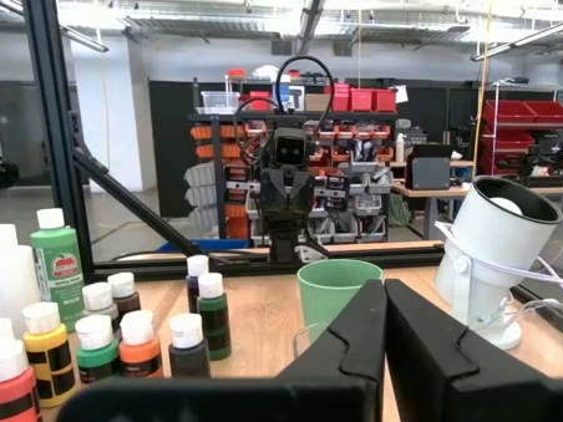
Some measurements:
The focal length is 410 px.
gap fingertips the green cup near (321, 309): 27 cm
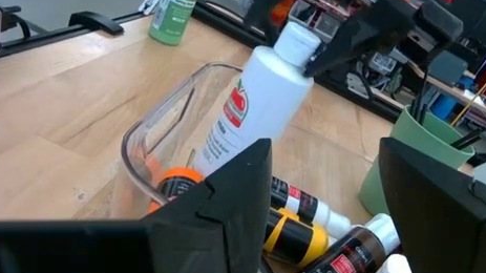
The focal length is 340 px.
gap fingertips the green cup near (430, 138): 27 cm
